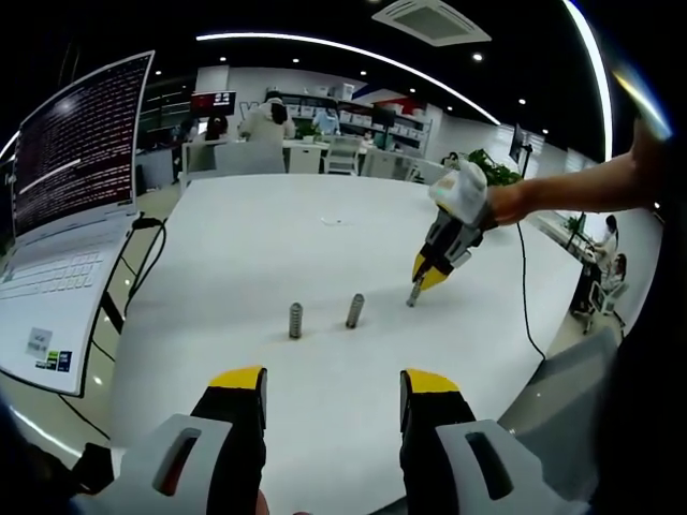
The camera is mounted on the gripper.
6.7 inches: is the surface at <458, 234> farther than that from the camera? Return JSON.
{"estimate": true}

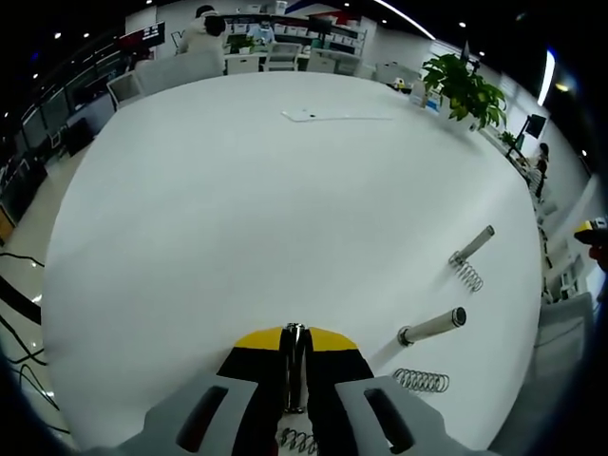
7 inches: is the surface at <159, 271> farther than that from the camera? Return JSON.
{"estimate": false}

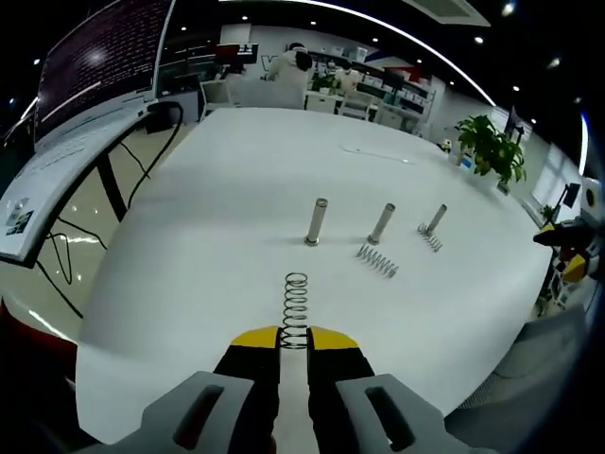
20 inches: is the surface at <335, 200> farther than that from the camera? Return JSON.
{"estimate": false}

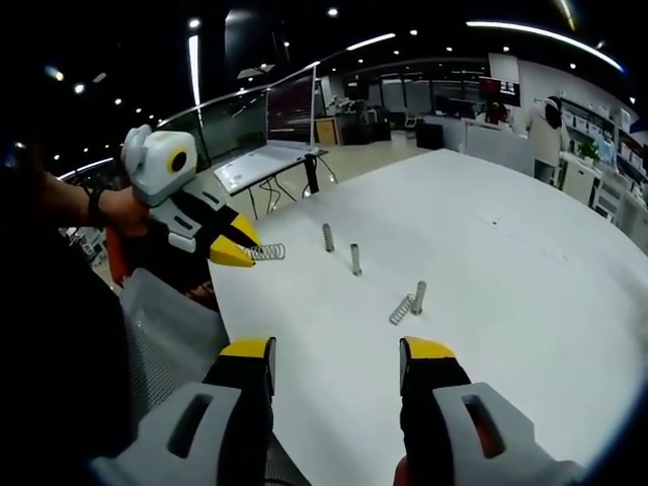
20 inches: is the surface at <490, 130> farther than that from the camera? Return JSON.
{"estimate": true}

